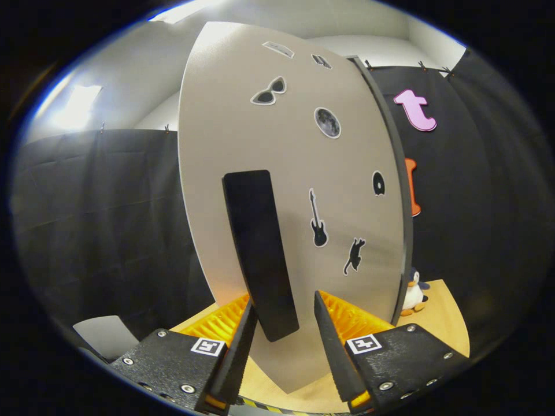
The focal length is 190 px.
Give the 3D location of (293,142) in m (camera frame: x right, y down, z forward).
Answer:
(0.014, -0.067, 0.159)

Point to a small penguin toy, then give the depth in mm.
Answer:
(414,294), 448 mm

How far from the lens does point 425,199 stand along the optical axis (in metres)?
0.596

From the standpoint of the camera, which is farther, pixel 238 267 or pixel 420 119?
pixel 420 119

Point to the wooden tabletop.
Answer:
(443, 318)

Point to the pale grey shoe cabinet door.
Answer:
(289, 190)

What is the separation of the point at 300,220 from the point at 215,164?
0.086 meters

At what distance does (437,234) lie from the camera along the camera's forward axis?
57.6 cm

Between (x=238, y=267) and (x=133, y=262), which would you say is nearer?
(x=238, y=267)

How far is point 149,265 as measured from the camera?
78.8 centimetres

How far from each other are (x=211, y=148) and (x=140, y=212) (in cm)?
94.5

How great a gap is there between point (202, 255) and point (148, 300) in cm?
104.1

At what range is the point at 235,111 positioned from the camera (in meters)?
0.130

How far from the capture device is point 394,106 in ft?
1.878

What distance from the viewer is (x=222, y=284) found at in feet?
0.399

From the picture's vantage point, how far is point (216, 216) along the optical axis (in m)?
0.122

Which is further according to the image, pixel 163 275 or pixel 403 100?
pixel 163 275

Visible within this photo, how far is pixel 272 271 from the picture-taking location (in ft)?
0.461

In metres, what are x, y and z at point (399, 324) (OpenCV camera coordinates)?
(0.412, 0.447, 0.417)

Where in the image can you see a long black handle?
(259, 254)

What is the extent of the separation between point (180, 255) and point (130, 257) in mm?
293
